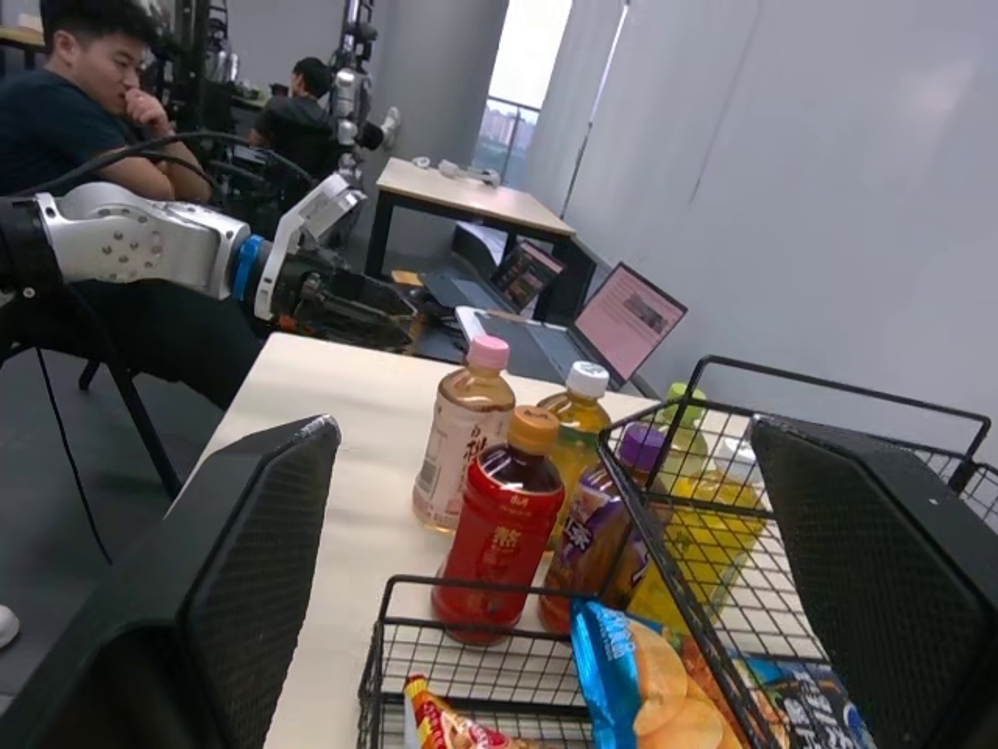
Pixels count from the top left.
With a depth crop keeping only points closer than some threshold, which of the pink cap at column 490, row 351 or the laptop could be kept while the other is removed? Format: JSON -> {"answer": "the pink cap"}
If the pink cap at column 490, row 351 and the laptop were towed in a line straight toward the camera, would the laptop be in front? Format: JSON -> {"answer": "no"}
